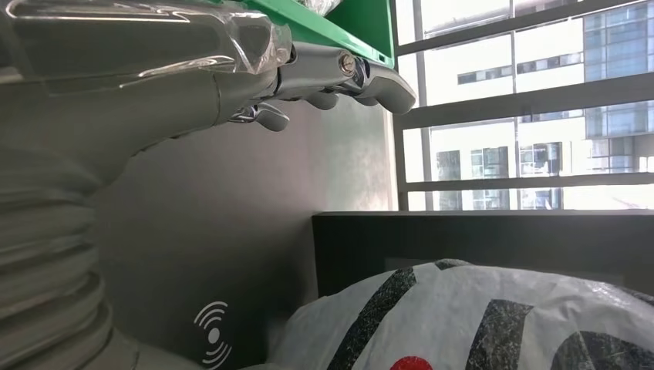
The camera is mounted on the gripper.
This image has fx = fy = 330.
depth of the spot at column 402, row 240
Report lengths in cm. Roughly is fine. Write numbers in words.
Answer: thirty-three centimetres
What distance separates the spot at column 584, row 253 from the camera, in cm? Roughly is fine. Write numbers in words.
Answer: twenty-six centimetres
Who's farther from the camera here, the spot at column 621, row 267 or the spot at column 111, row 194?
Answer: the spot at column 621, row 267
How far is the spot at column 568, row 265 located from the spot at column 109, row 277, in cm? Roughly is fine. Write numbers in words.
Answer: thirty-two centimetres
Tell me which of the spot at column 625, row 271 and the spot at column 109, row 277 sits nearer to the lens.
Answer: the spot at column 109, row 277
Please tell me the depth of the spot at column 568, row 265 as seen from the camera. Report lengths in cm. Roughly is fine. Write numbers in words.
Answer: twenty-six centimetres
